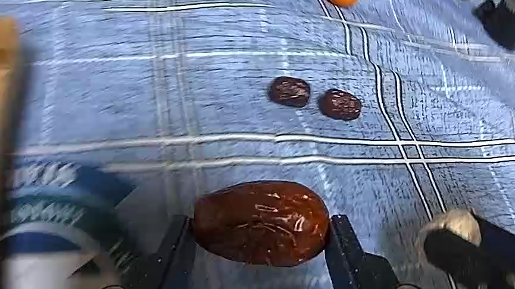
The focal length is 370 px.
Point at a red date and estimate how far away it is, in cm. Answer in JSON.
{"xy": [261, 231], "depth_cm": 10.7}
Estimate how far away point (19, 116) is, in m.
0.177
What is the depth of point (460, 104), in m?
0.280
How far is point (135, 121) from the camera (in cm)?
19.7
